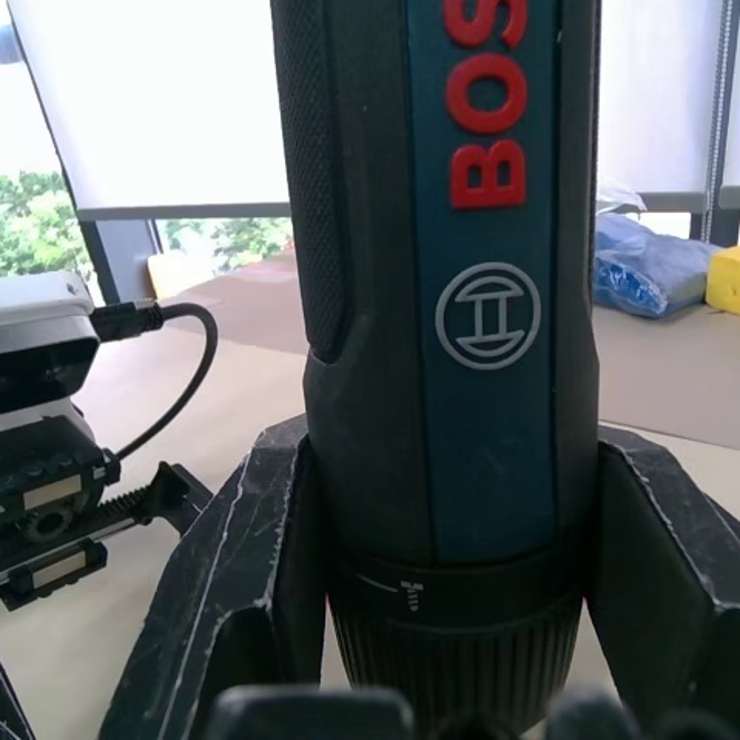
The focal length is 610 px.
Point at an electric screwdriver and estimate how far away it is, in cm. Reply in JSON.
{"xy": [437, 116], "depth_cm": 5.9}
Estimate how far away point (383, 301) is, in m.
0.064
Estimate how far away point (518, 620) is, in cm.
7.6
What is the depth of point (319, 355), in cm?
7.0
